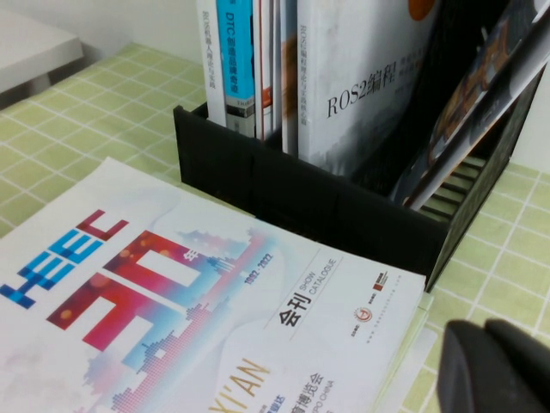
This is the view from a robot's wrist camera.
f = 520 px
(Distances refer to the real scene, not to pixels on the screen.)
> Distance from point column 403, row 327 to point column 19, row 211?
Looks like 0.403 m.
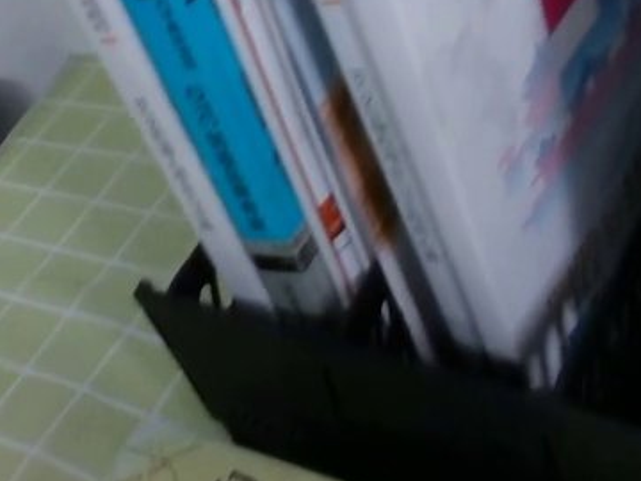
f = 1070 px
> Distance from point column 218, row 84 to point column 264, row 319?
Looks like 0.092 m.
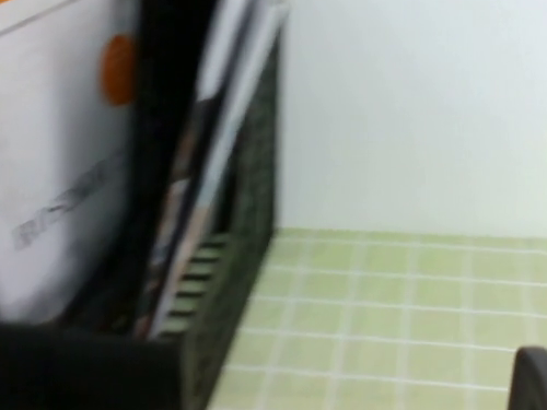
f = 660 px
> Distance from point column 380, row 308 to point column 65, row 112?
Looks like 0.287 m.
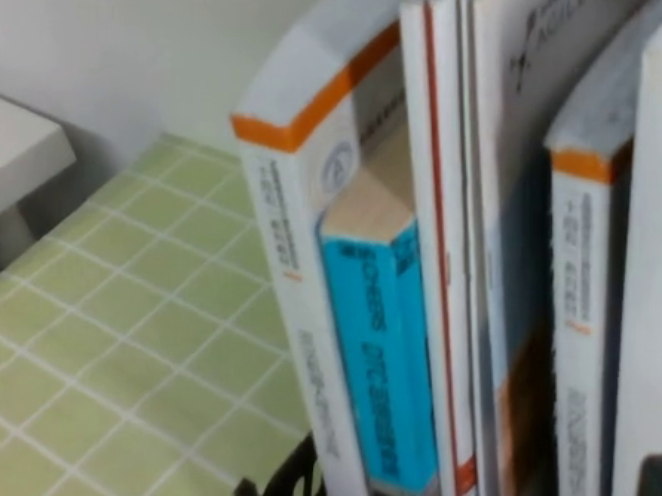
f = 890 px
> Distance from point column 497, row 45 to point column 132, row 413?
Looks like 0.388 m.
